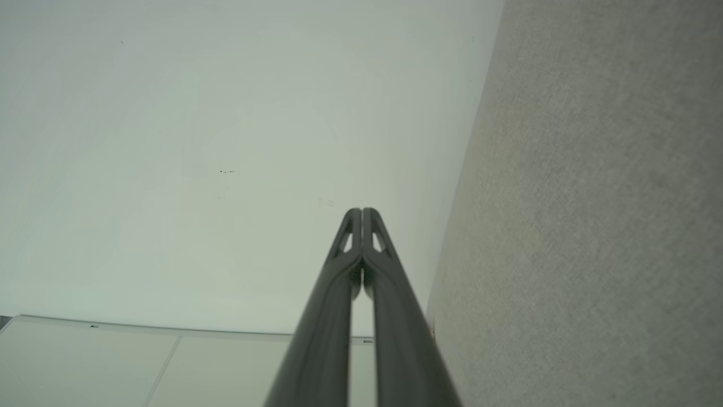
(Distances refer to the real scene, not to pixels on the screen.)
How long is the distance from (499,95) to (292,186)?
407 millimetres

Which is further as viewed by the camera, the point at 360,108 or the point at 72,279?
the point at 72,279

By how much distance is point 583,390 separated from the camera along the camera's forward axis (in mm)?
162

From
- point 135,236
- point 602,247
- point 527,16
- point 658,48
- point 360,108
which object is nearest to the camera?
point 658,48

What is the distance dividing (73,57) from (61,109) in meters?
0.106

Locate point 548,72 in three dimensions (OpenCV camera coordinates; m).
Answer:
(0.135, -0.092, 0.193)

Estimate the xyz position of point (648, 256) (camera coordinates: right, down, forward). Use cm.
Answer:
(13.8, 2.7, 12.5)

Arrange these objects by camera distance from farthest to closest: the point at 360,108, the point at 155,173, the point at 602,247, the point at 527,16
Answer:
1. the point at 155,173
2. the point at 360,108
3. the point at 527,16
4. the point at 602,247

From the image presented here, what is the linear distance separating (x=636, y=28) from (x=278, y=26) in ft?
1.460

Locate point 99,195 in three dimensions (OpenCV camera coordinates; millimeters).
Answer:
(-555, -10, 566)

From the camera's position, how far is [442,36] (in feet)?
1.454

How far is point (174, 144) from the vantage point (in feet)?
1.697

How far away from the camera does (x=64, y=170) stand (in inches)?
21.47

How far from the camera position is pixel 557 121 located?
184 millimetres

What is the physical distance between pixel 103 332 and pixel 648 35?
111.8cm

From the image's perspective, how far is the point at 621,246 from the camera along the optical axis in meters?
0.139

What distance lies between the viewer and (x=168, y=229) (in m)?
0.607

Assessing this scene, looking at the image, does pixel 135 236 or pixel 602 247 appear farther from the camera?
pixel 135 236

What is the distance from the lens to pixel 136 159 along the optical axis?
1.742ft

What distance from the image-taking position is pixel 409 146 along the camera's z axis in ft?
1.730

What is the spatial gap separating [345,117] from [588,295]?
42.4cm

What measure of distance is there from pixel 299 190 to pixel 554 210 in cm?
45.9

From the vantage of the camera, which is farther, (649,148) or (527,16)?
(527,16)
